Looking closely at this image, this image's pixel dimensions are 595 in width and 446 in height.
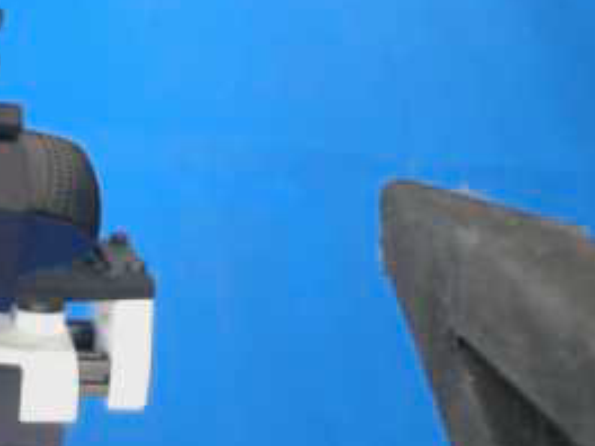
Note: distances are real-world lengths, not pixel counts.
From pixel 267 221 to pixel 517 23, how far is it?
193 millimetres

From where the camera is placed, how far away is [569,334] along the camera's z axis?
0.352 feet

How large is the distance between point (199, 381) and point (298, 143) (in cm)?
13.9

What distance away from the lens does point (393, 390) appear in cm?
52.0

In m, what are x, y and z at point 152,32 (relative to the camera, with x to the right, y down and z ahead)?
(-0.063, -0.083, 0.636)

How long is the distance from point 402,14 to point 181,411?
0.860 ft

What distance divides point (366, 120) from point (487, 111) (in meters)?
0.06

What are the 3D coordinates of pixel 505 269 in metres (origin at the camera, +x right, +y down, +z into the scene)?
(0.017, 0.004, 0.120)

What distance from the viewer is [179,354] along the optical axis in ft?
1.67

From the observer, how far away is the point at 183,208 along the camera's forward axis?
563 mm

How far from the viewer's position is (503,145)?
24.79 inches

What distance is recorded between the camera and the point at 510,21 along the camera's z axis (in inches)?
27.25

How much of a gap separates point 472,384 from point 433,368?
10 mm

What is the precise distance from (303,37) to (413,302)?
511 mm

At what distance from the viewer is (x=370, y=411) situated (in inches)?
20.12

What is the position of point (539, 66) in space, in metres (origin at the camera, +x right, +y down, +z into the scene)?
(0.109, -0.071, 0.673)

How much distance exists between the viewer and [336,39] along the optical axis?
659 mm

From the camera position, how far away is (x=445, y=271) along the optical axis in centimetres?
13.8
